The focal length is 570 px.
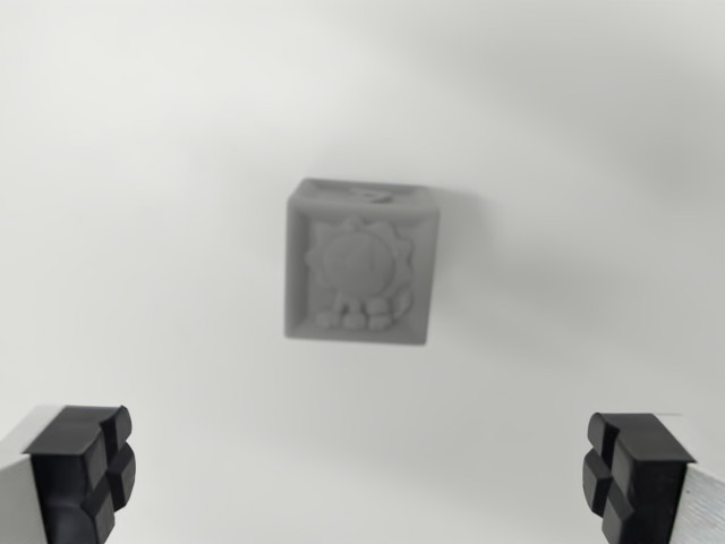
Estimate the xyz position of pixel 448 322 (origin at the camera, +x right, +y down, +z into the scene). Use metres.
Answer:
(0.036, 0.023, 0.268)

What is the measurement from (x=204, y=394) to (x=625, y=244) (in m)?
0.208

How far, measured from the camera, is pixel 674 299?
26.5 cm

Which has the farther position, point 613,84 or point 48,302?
point 48,302

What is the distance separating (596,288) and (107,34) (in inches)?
9.27

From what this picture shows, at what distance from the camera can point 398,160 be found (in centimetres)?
24.7

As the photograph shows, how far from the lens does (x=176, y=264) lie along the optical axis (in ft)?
0.854

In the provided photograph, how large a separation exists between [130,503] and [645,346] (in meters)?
0.266

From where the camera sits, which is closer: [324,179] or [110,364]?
[324,179]

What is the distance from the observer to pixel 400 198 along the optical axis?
0.767ft

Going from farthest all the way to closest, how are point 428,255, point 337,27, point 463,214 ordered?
point 463,214 > point 337,27 > point 428,255

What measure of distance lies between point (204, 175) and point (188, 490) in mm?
160

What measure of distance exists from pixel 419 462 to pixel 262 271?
124mm

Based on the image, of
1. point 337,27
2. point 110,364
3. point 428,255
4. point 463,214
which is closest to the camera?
point 428,255

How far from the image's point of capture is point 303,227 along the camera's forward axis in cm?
20.3

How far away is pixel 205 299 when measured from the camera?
26.5 cm

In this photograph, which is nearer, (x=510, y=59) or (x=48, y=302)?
(x=510, y=59)

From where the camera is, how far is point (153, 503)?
29.6 cm

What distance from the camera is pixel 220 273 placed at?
0.858 feet

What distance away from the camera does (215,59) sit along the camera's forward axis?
23.6cm

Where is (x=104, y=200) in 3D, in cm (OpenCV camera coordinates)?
(-11.7, -3.2, 25.2)

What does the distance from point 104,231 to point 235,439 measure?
0.382 feet

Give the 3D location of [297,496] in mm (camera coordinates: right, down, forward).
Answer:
(-38, 114, 294)
